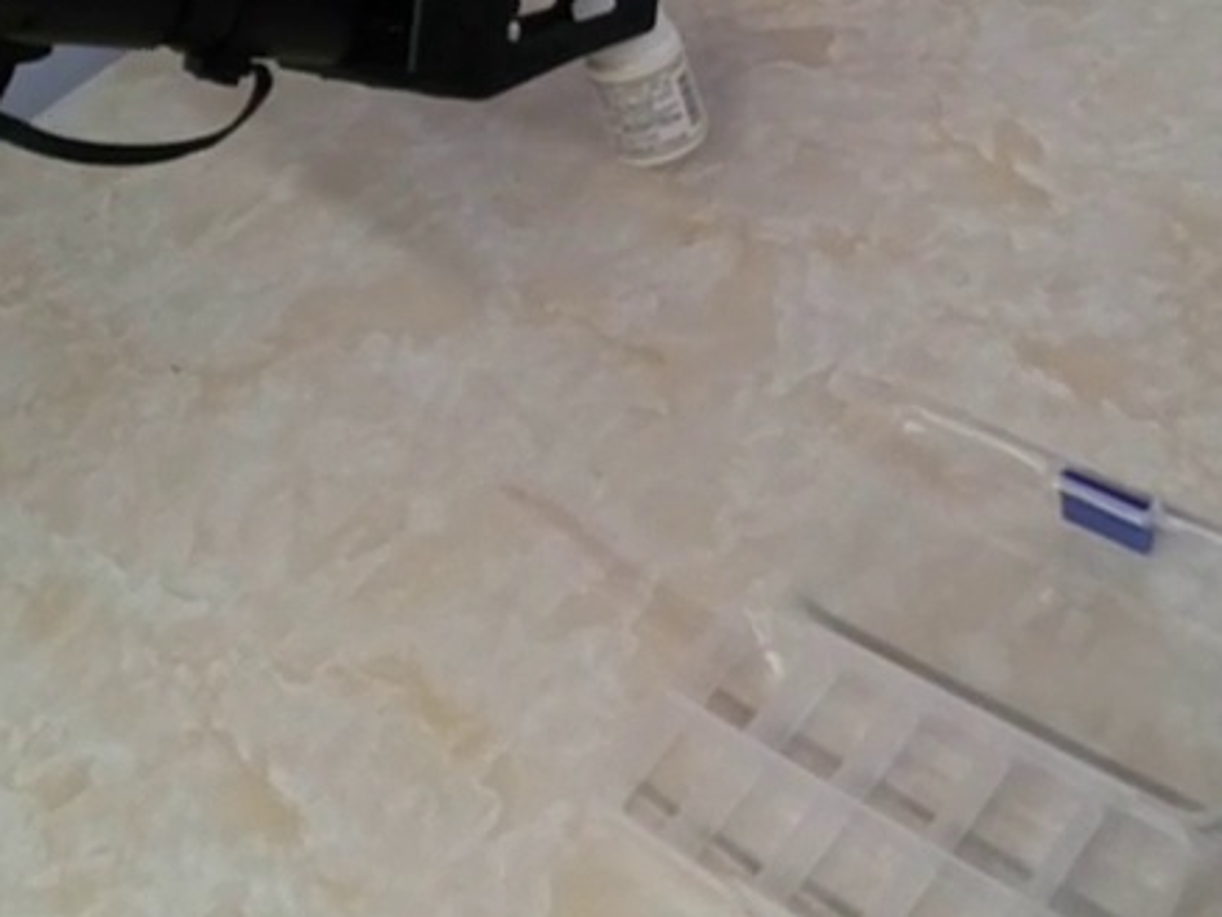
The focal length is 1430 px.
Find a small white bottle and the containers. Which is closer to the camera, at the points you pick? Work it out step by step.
Small white bottle: pixel (650, 99), depth ≈ 47.1 cm
Containers: pixel (876, 812), depth ≈ 32.4 cm
Depths: 32.4 < 47.1
Closer: containers
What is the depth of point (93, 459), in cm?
47.7
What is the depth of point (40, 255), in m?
0.580
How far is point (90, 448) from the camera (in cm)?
48.3
